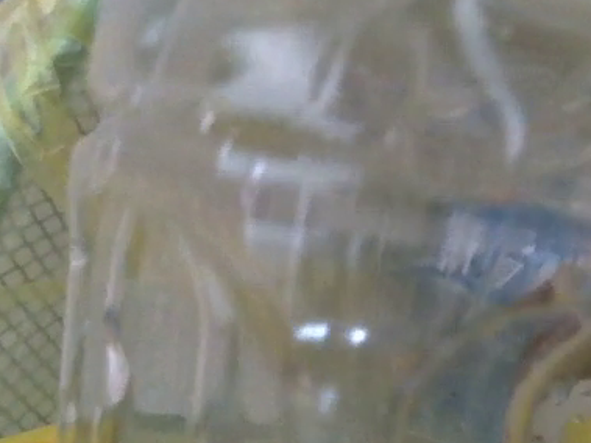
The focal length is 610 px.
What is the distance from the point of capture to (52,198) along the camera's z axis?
0.103m

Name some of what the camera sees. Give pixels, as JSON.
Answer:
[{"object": "clear bottle", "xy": [426, 239]}]

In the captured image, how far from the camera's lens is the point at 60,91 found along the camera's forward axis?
9.6cm

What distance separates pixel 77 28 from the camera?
0.093 metres

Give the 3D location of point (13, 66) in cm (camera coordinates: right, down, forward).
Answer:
(-4.2, -2.3, 9.4)

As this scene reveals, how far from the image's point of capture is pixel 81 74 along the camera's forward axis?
9.6 centimetres

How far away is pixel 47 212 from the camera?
103 mm

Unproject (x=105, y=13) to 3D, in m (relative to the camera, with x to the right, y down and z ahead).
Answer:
(-0.028, -0.031, 0.092)

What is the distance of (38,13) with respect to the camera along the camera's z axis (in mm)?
93

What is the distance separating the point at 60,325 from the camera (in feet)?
0.370

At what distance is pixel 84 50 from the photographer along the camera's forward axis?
95 millimetres

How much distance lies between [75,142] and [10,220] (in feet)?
0.053
